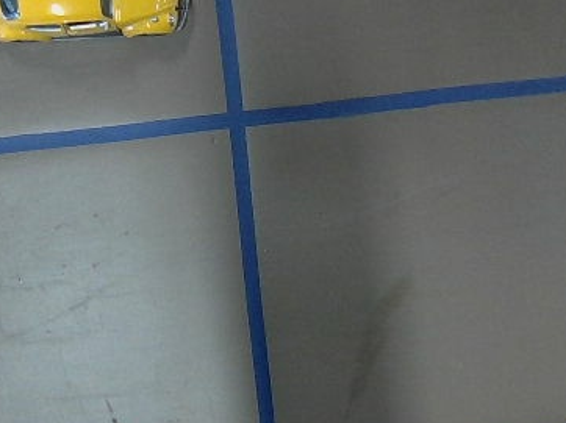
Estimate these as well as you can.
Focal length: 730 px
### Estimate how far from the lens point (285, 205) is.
Its depth is about 47.0cm.

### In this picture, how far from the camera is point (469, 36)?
It's about 46.9cm away.

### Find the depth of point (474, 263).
49.2cm, roughly.

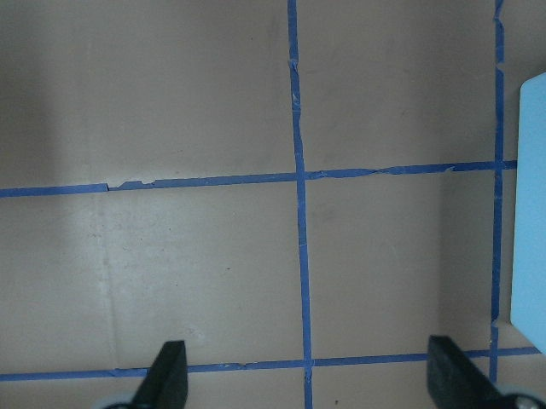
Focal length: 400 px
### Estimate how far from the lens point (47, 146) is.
Its depth is about 46.8cm.

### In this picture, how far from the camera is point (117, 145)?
It's about 46.8cm away.

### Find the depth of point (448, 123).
46.5cm, roughly.

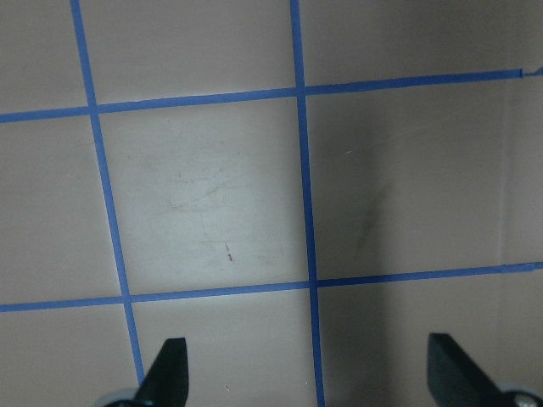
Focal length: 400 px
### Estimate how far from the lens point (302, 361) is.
Its depth is about 52.3cm.

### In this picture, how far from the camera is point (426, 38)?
It's about 43.8cm away.

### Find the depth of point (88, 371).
52.6cm, roughly.

